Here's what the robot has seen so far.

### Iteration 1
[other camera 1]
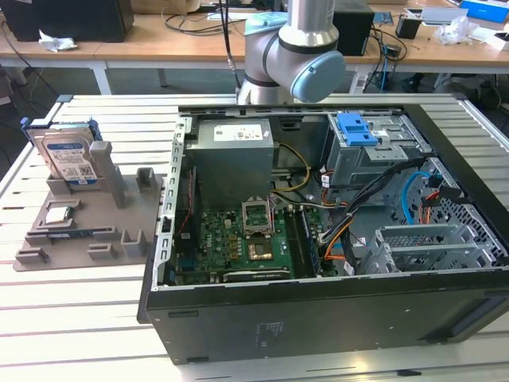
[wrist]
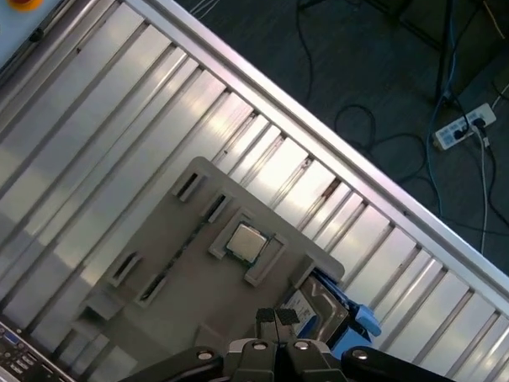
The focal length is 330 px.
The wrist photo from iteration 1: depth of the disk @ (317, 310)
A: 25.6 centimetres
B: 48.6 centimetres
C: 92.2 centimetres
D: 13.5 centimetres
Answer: A

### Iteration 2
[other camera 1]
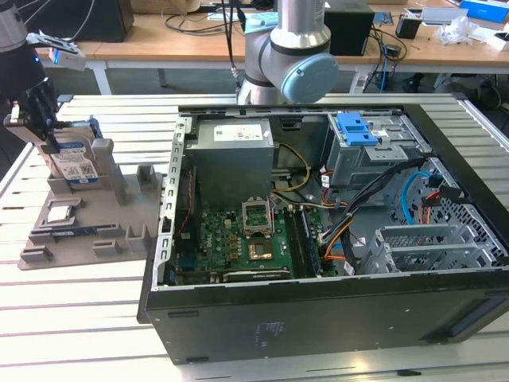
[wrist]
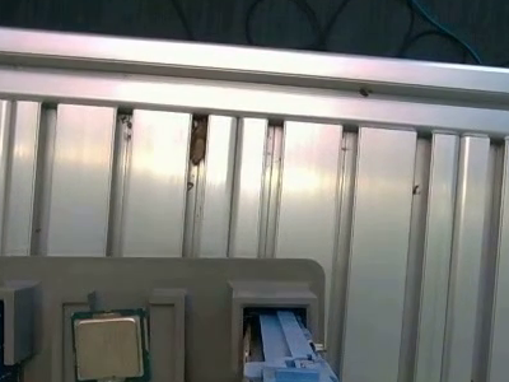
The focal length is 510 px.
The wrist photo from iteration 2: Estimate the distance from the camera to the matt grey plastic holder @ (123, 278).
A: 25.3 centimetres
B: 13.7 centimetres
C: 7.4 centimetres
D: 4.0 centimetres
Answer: A
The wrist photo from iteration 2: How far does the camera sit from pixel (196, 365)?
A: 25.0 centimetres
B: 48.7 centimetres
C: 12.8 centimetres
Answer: A

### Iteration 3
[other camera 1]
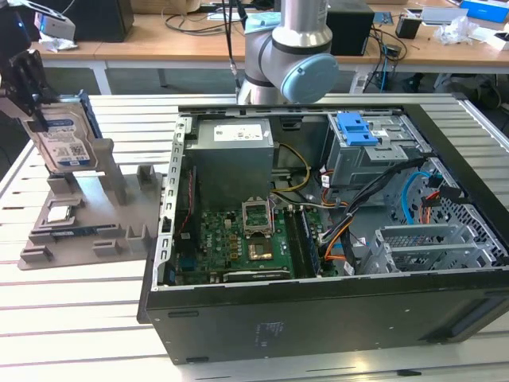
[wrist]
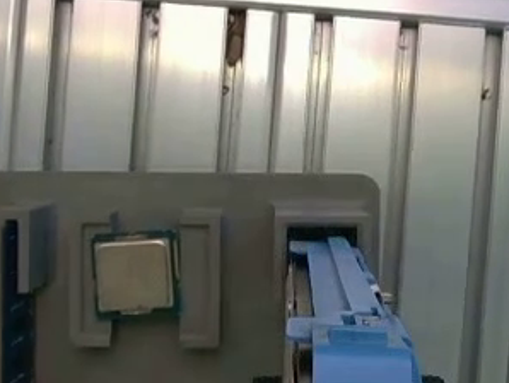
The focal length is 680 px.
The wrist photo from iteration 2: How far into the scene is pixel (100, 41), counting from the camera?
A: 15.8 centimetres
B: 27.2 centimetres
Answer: B
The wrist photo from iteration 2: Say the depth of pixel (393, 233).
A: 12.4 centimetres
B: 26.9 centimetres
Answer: B
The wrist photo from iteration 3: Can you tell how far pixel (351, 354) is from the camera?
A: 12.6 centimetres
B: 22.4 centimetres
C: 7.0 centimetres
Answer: A
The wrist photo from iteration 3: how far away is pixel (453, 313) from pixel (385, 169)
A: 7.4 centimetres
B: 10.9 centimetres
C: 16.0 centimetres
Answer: A
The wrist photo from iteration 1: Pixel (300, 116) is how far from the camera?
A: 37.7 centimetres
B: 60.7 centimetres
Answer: A
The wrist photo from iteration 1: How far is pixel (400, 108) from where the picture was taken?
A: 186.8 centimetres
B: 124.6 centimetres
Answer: B
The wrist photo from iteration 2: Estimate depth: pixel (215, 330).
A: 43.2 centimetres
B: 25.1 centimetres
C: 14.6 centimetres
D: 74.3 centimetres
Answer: B
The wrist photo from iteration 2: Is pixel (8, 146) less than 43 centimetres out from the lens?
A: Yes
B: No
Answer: A
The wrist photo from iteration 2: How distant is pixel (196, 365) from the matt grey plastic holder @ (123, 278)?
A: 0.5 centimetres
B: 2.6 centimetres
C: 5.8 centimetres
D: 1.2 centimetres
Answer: C
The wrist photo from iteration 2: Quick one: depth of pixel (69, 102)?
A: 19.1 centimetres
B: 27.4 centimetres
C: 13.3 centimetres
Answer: B
